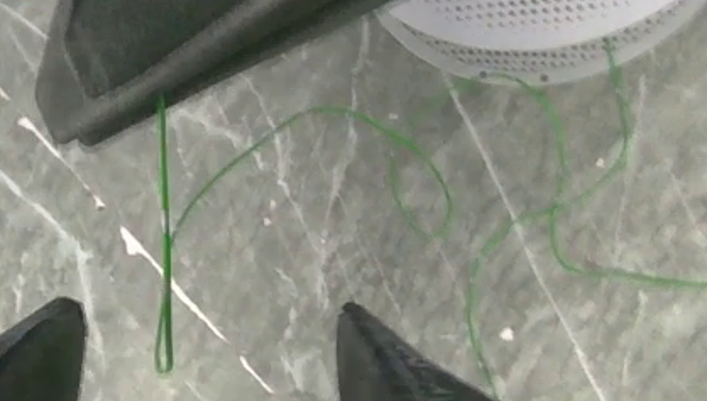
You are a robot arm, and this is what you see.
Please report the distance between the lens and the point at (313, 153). Approximately 0.426 metres
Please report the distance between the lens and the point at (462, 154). Approximately 0.406 metres
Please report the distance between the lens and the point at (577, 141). Approximately 0.394 metres
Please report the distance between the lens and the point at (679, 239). Approximately 0.378 metres
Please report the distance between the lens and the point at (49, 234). Approximately 0.463 metres
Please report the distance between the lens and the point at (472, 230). Approximately 0.401 metres
